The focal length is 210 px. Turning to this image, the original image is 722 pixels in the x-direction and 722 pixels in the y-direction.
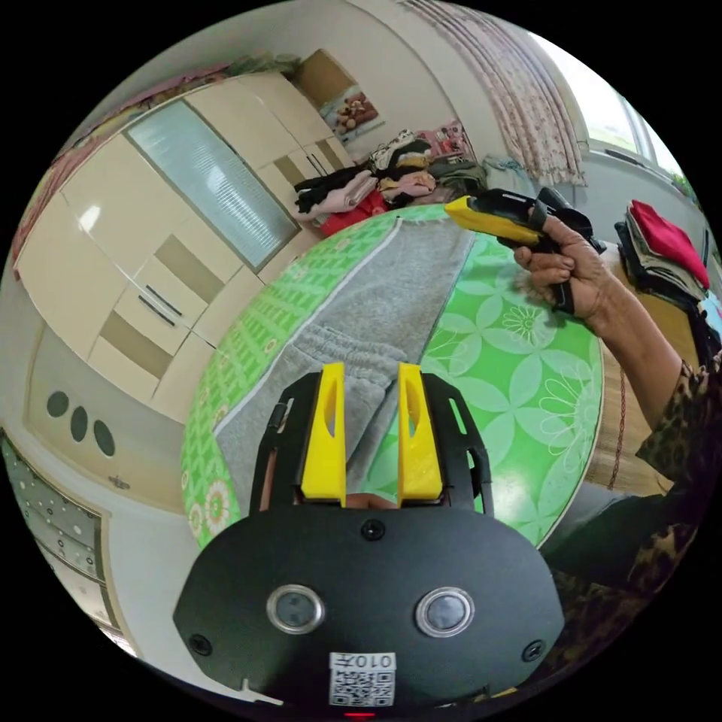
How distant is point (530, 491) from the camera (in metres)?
0.14

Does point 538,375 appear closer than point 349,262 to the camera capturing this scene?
Yes

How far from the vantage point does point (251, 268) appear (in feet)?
3.82

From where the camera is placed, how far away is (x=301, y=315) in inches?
22.10

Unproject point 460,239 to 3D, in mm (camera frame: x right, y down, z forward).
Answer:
(214, -284, 385)

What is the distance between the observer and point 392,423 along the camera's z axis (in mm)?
266

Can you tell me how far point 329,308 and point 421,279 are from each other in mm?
227

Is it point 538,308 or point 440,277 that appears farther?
point 440,277

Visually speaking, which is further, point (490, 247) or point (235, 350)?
point (235, 350)

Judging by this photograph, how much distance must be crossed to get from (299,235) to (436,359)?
156.5 cm

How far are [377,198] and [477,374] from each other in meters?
1.77

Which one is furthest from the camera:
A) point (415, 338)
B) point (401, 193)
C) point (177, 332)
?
point (401, 193)

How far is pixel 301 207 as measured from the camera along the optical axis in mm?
1164

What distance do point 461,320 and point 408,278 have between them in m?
0.17

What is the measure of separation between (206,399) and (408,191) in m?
1.89

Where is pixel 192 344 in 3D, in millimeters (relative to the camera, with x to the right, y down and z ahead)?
(-982, -138, 977)

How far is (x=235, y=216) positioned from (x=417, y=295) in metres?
1.39

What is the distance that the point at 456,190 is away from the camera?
3.915 feet

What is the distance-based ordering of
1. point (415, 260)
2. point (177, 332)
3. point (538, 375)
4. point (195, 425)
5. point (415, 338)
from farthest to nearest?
point (177, 332), point (195, 425), point (415, 260), point (415, 338), point (538, 375)

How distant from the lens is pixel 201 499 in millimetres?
372

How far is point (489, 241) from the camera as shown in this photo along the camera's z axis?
13.91 inches

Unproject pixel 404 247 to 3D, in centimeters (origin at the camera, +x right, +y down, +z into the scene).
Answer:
(11.1, -32.5, 50.5)

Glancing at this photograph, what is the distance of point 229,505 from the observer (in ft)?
1.04
